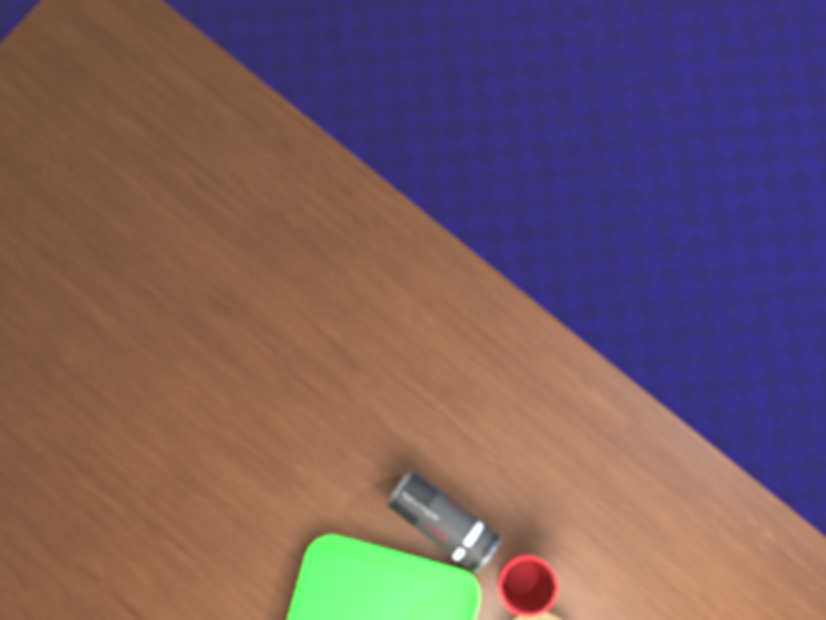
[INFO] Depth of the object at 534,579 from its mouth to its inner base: 9.0 cm
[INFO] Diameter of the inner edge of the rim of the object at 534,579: 5.8 cm
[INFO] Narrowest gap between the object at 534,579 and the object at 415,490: 1.4 cm
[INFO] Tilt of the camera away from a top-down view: 11 deg
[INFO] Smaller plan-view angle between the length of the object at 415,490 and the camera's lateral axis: 37 deg
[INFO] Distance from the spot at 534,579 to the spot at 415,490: 18.1 cm
